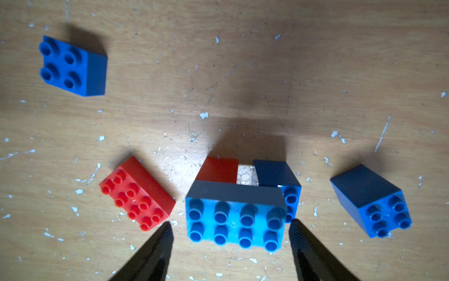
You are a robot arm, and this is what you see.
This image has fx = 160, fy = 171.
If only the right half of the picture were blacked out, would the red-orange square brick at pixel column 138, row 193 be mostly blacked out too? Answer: no
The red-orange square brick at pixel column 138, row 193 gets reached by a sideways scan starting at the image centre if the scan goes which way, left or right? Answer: left
